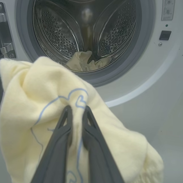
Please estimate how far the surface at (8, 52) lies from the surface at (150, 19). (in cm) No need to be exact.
~37 centimetres
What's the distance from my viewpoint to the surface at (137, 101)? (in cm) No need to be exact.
The surface at (137, 101) sits about 44 centimetres away.
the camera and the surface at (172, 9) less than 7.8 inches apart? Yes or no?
no
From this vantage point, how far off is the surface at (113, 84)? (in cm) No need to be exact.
Roughly 43 centimetres.
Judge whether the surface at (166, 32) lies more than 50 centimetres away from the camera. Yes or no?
no
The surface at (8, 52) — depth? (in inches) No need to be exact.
It's roughly 14 inches from the lens.
